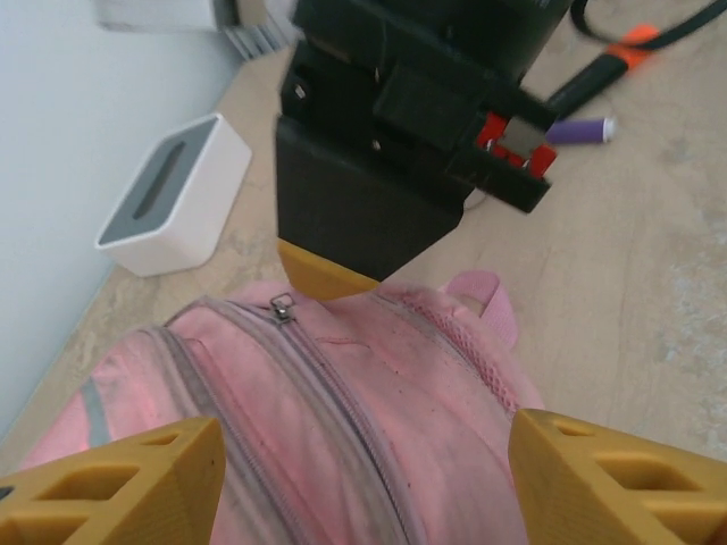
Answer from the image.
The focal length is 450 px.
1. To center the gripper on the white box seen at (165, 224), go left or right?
Pretty sure it's left.
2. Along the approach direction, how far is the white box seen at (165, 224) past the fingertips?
About 332 mm, forward only.
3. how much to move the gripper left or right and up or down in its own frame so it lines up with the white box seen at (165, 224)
Move 194 mm to the left and 75 mm down.
